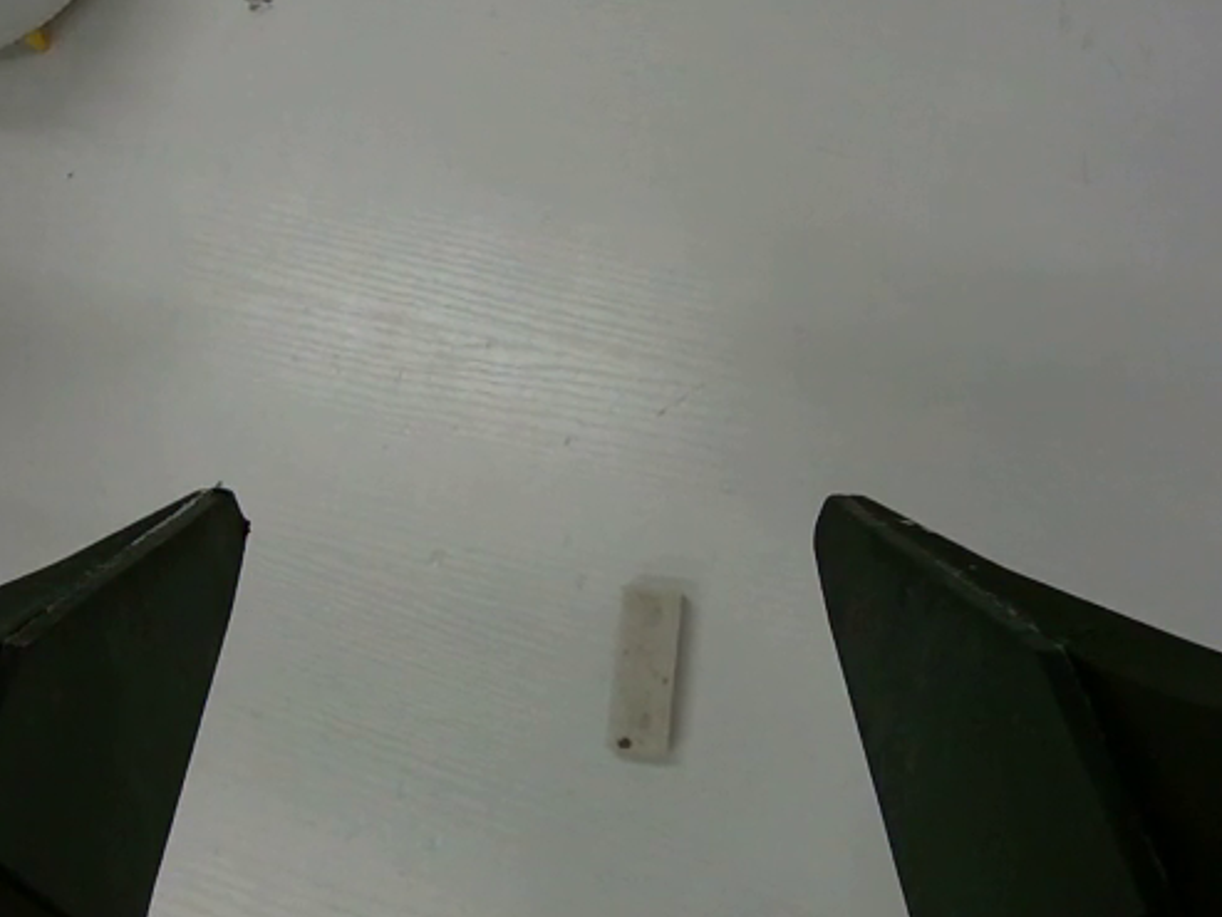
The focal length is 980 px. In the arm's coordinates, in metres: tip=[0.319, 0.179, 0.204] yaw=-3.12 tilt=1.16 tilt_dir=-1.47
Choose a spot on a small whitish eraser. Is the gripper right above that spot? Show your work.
Small whitish eraser: at (655, 610)
Where the gripper would land: (632, 602)
Error right in the image ≈ 0.008 m
Error up in the image ≈ -0.003 m
Image right, in the arm's axes = (cos(yaw), sin(yaw)) = (cos(-3.12), sin(-3.12)) = (-1.000, -0.022)
Image up, in the arm's axes = (-sin(yaw), cos(yaw)) = (0.022, -1.000)
Move = error right × image right + error up × image up = 0.008 × (-1.000, -0.022) + (-0.003) × (0.022, -1.000) = (-0.008, 0.003) m
Target = tip + move = (0.319, 0.179) + (-0.008, 0.003) = (0.311, 0.182) m
Distance to move = √((-0.008)² + 0.003²) = 0.009 m
Lined up (within 0.02 m)? 0.009 < 0.02, so yes
